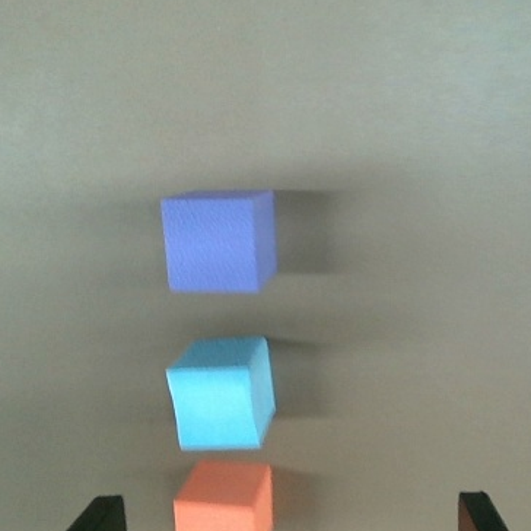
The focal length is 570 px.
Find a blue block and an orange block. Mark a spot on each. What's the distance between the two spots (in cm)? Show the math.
Blue block: at (221, 384), depth ≈ 38.9 cm
Orange block: at (225, 499), depth ≈ 43.1 cm
Difference across the image ≈ 9.5 cm
Depth difference = 43.1 − 38.9 = 4.2 cm
Straight-line distance = √(difference across the image² + depth difference²) = √(9.5² + 4.2²) = 10.4 cm
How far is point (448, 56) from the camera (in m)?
0.367
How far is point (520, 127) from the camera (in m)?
0.374
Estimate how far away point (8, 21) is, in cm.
39.4
